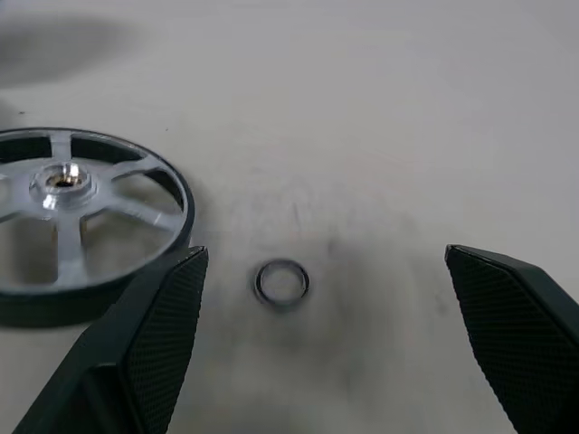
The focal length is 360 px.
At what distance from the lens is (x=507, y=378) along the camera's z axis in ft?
0.244

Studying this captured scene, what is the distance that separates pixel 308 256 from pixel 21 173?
0.342ft

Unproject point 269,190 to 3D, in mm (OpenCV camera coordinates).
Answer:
(-8, -12, 162)

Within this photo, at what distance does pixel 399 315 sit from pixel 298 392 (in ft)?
0.147

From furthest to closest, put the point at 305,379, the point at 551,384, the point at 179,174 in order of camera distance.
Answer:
the point at 179,174
the point at 305,379
the point at 551,384

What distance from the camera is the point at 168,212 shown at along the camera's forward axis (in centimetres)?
14.4

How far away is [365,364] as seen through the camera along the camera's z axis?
11.4 cm

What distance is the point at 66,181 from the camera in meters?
0.118

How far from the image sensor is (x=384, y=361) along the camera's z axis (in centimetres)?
11.4

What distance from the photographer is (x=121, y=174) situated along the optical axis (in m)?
0.132

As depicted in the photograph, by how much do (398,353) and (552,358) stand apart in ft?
0.189

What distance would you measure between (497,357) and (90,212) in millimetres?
122

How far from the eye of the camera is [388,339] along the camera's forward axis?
12.0 cm

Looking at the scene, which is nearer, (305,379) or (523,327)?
(523,327)

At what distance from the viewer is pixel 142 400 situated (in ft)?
0.197

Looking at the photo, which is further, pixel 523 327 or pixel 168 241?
pixel 168 241

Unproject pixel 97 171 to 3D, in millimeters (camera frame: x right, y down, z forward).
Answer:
(-68, -17, 126)
